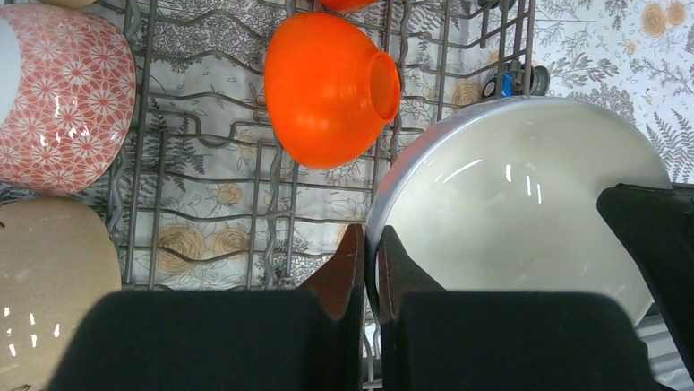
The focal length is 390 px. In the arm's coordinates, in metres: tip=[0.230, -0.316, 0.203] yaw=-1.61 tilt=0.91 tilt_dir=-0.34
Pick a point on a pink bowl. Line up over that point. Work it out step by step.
Pink bowl: pixel (67, 67)
Where the gripper would land: (299, 197)
Error right in the picture ≈ -0.132 m
Error up in the picture ≈ 0.076 m
Picture right, in the arm's axes = (cos(yaw), sin(yaw)) = (cos(-1.61), sin(-1.61)) = (-0.039, -0.999)
Picture up, in the arm's axes = (-sin(yaw), cos(yaw)) = (0.999, -0.039)
Move = error right × picture right + error up × picture up = -0.132 × (-0.039, -0.999) + 0.076 × (0.999, -0.039) = (0.081, 0.129) m
Target = tip + move = (0.230, -0.316) + (0.081, 0.129) = (0.311, -0.187) m
Length of the move = √(0.081² + 0.129²) = 0.152 m
Lined up before moving (within 0.02 m)? 0.152 ≥ 0.02, so no
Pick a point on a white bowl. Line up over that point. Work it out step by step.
White bowl: pixel (494, 184)
Where the gripper would land: (299, 197)
Error right in the picture ≈ 0.059 m
Error up in the picture ≈ 0.016 m
Picture right, in the arm's axes = (cos(yaw), sin(yaw)) = (cos(-1.61), sin(-1.61)) = (-0.039, -0.999)
Picture up, in the arm's axes = (-sin(yaw), cos(yaw)) = (0.999, -0.039)
Move = error right × picture right + error up × picture up = 0.059 × (-0.039, -0.999) + 0.016 × (0.999, -0.039) = (0.014, -0.060) m
Target = tip + move = (0.230, -0.316) + (0.014, -0.060) = (0.244, -0.376) m
Length of the move = √(0.014² + (-0.060)²) = 0.062 m
Lined up before moving (within 0.02 m)? 0.062 ≥ 0.02, so no
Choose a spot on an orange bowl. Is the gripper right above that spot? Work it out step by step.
Orange bowl: pixel (330, 77)
Where the gripper would land: (299, 197)
Error right in the picture ≈ 0.005 m
Error up in the picture ≈ 0.080 m
Picture right, in the arm's axes = (cos(yaw), sin(yaw)) = (cos(-1.61), sin(-1.61)) = (-0.039, -0.999)
Picture up, in the arm's axes = (-sin(yaw), cos(yaw)) = (0.999, -0.039)
Move = error right × picture right + error up × picture up = 0.005 × (-0.039, -0.999) + 0.080 × (0.999, -0.039) = (0.080, -0.008) m
Target = tip + move = (0.230, -0.316) + (0.080, -0.008) = (0.310, -0.324) m
Length of the move = √(0.080² + (-0.008)²) = 0.080 m
Lined up (within 0.02 m)? 0.080 ≥ 0.02, so no
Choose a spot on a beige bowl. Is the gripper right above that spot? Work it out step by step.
Beige bowl: pixel (59, 263)
Where the gripper would land: (299, 197)
Error right in the picture ≈ -0.141 m
Error up in the picture ≈ -0.028 m
Picture right, in the arm's axes = (cos(yaw), sin(yaw)) = (cos(-1.61), sin(-1.61)) = (-0.039, -0.999)
Picture up, in the arm's axes = (-sin(yaw), cos(yaw)) = (0.999, -0.039)
Move = error right × picture right + error up × picture up = -0.141 × (-0.039, -0.999) + (-0.028) × (0.999, -0.039) = (-0.022, 0.142) m
Target = tip + move = (0.230, -0.316) + (-0.022, 0.142) = (0.208, -0.174) m
Length of the move = √((-0.022)² + 0.142²) = 0.144 m
Lined up (within 0.02 m)? 0.144 ≥ 0.02, so no
